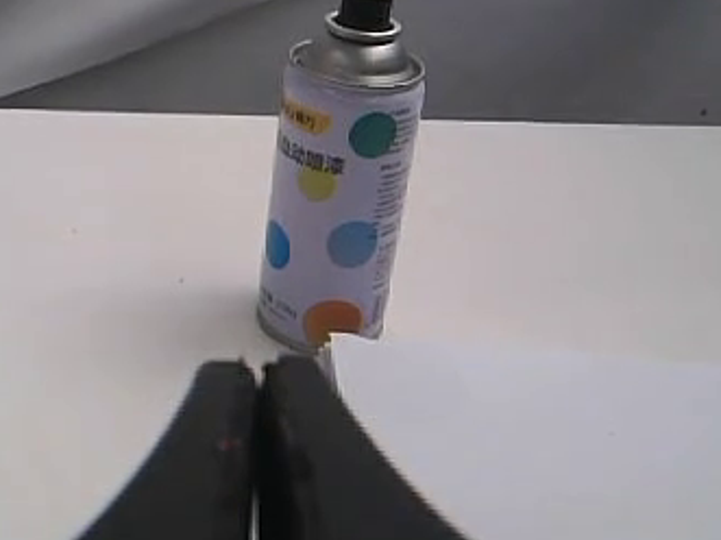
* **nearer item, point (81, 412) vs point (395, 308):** point (81, 412)
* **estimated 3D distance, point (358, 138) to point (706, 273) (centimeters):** 26.1
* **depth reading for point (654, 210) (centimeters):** 66.2
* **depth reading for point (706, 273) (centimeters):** 60.2
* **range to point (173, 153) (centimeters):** 64.1
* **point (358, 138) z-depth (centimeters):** 42.6
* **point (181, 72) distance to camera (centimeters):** 94.7
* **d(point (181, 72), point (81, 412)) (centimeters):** 57.4
